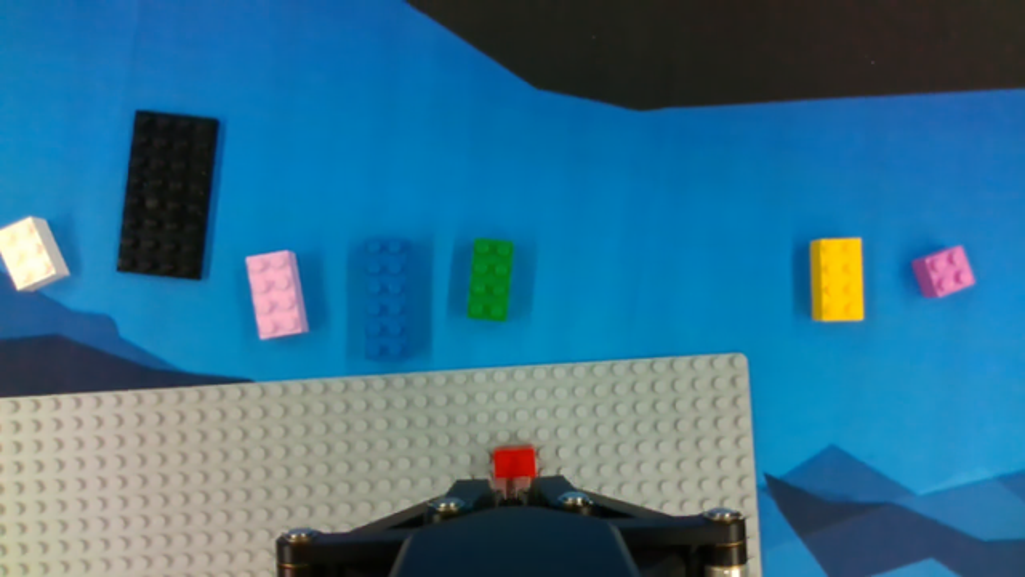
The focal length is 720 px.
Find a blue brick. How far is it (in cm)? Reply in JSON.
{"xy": [386, 250], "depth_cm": 28.8}
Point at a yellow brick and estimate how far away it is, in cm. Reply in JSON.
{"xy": [838, 278], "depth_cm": 28.5}
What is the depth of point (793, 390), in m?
0.29
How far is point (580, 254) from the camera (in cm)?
29.1
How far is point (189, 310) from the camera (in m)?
0.29
